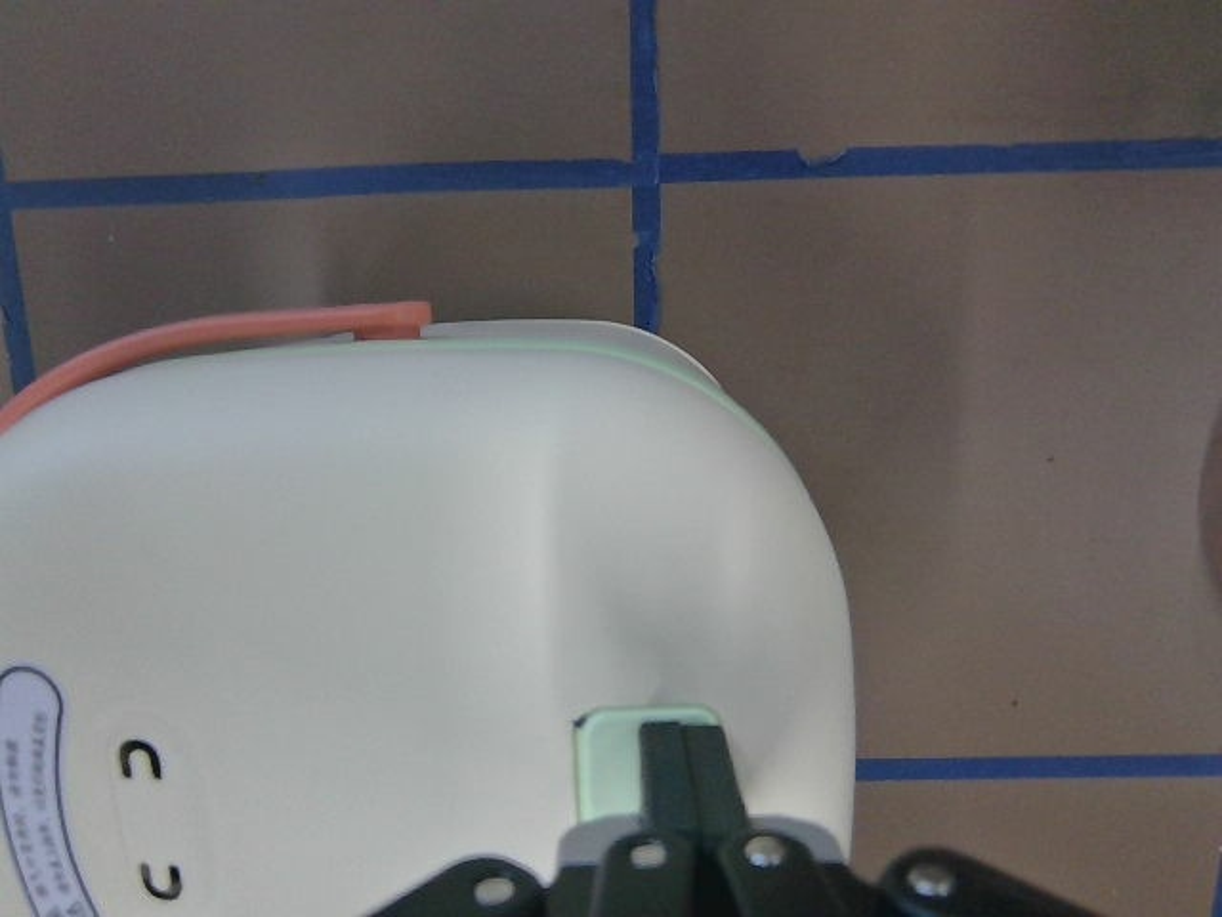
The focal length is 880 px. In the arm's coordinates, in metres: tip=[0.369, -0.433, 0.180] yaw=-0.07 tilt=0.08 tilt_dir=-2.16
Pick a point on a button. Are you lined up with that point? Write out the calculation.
Button: pixel (615, 751)
Spot straight below the gripper: (666, 529)
Offset right in the picture ≈ -0.012 m
Offset up in the picture ≈ 0.005 m, after correcting for the viewing angle (in raw pixels, the point is below the landing spot)
Picture right, in the arm's axes = (cos(yaw), sin(yaw)) = (cos(-0.07), sin(-0.07)) = (0.998, -0.070)
Picture up, in the arm's axes = (-sin(yaw), cos(yaw)) = (0.070, 0.998)
Move = offset right × picture right + offset up × picture up = -0.012 × (0.998, -0.070) + 0.005 × (0.070, 0.998) = (-0.012, 0.006) m
Goal = tip + move = (0.369, -0.433) + (-0.012, 0.006) = (0.357, -0.427) m
Distance to move = √((-0.012)² + 0.006²) = 0.013 m
Lined up (within 0.02 m)? 0.013 < 0.02, so yes
